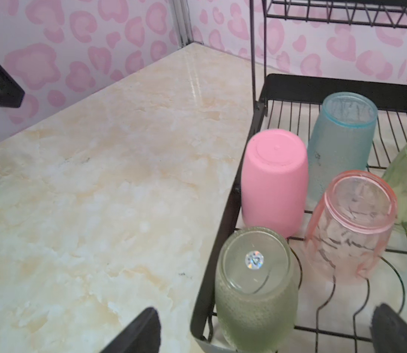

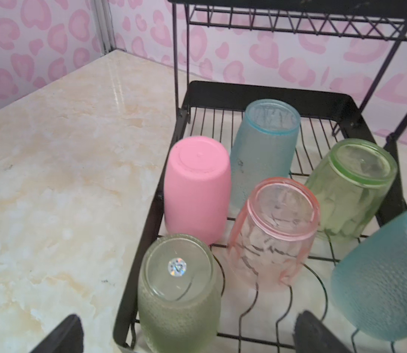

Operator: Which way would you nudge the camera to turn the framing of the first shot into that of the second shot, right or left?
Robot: right
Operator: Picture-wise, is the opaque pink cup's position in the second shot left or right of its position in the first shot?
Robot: left
